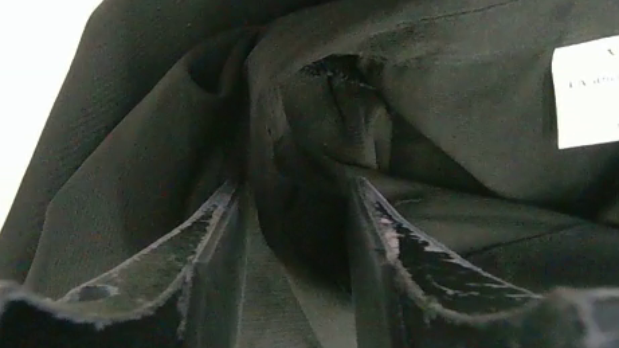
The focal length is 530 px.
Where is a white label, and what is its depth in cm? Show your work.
Pixel: (598, 75)
Opposite edges: (602, 39), (611, 141)
Apparent size = √((611 - 602)² + (141 - 39)²) = 102 px
Physical size ≈ 3.1 cm
Depth = focal length × physical size / apparent size = 530 × 3.1 / 102 = 16.1 cm
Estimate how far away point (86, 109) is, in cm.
13.5
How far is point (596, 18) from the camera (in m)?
0.14
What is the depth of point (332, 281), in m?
0.14
